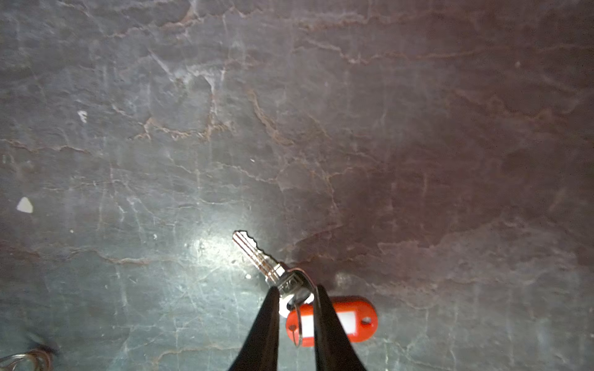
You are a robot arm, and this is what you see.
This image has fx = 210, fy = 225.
- what depth is the surface at (307, 39) at
- ~9.5 cm
- what depth is the surface at (230, 22) at
- ~9.5 cm
- what depth is the surface at (105, 130) at
- ~10.5 cm
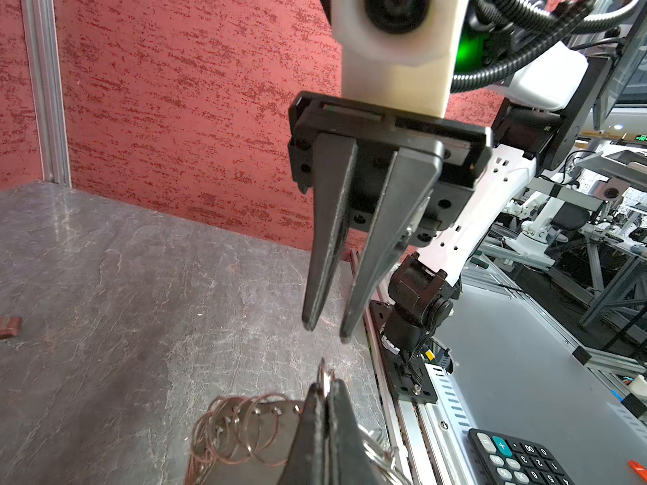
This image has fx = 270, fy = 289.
- what depth is the surface at (160, 410) at
- ~28.6 cm
- what depth is the surface at (334, 27) at
- ~8.0 cm
- what depth is the surface at (604, 431) at
- ~44.3 cm
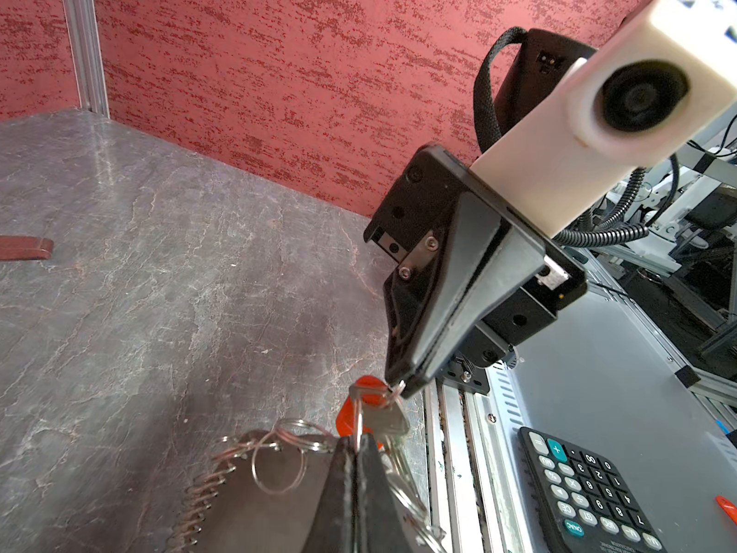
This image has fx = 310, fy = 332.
- what depth is the surface at (616, 346) at
- ~60.4 cm
- what depth is the surface at (118, 262) at
- ~35.0 cm
- what depth is the surface at (441, 24) at
- ~52.9 cm
